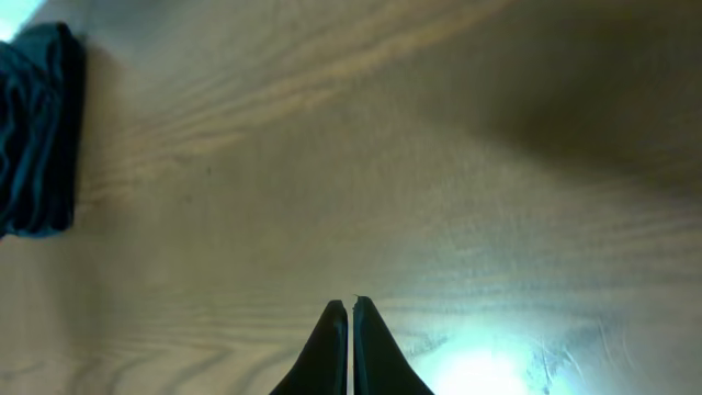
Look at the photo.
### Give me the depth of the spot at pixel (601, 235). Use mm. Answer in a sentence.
The z-distance from the camera to the spot at pixel (601, 235) is 180 mm.

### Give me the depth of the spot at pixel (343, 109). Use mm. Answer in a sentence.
The z-distance from the camera to the spot at pixel (343, 109) is 259 mm.

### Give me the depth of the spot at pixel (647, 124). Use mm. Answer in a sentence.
The z-distance from the camera to the spot at pixel (647, 124) is 172 mm.

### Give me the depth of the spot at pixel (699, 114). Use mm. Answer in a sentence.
The z-distance from the camera to the spot at pixel (699, 114) is 163 mm.

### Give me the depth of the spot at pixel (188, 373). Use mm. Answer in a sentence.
The z-distance from the camera to the spot at pixel (188, 373) is 334 mm.

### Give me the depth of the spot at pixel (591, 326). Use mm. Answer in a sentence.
The z-distance from the camera to the spot at pixel (591, 326) is 180 mm.

